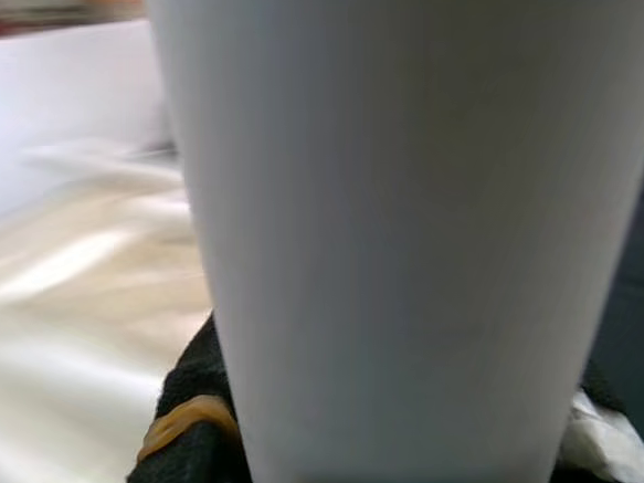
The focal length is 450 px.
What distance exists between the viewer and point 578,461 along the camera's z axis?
0.060m

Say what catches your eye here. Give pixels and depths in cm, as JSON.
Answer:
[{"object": "leg", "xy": [402, 222], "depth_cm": 4.2}]

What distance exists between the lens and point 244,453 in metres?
0.063

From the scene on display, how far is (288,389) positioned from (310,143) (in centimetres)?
3.3

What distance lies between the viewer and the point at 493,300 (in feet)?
0.154

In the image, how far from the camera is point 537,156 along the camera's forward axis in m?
0.040

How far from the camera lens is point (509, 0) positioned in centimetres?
3.4

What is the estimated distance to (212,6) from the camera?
0.041m

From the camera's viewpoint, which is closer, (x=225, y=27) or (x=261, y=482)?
(x=225, y=27)

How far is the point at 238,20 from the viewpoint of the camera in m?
0.040

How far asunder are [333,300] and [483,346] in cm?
1.8

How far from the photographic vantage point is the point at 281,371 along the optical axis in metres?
0.057

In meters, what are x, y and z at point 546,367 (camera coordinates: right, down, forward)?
(0.029, 0.016, 0.056)

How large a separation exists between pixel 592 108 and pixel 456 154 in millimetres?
14

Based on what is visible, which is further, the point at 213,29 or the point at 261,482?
the point at 261,482

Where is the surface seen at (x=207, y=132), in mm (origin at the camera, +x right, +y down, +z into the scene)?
(-12, -12, 48)
